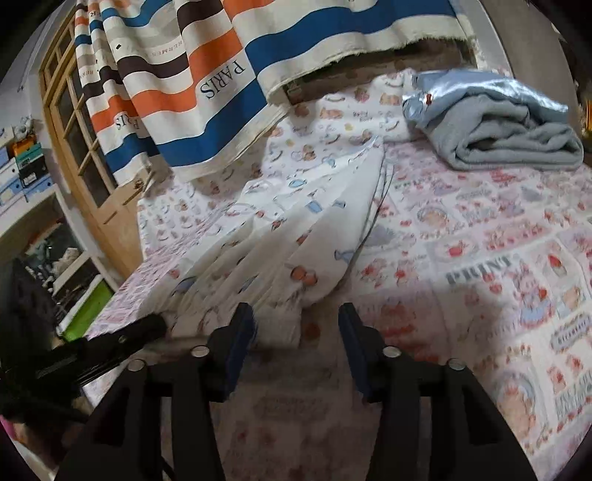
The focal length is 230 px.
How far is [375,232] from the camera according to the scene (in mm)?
190

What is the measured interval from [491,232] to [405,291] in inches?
3.54

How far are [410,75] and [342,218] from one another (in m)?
0.391

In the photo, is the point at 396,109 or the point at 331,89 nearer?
the point at 396,109

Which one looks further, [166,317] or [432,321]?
[166,317]

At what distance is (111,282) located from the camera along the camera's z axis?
98.7cm

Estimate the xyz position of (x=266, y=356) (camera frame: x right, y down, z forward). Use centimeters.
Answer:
(-1.8, 6.6, 12.8)

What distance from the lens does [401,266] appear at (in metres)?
0.144

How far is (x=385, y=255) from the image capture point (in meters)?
0.160

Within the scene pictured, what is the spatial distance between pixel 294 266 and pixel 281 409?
9.5 centimetres

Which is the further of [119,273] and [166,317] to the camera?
[119,273]

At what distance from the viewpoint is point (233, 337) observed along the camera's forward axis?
0.087 metres

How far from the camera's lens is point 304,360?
117 millimetres

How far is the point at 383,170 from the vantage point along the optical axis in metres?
0.295

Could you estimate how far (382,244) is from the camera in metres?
0.172

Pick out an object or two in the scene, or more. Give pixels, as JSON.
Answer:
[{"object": "folded grey-blue garment", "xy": [499, 129]}, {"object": "wooden door", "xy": [74, 147]}, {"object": "pants", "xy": [296, 241]}]

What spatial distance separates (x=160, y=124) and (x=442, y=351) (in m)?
0.552

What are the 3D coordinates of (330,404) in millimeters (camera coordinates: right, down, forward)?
(16, 76, 92)
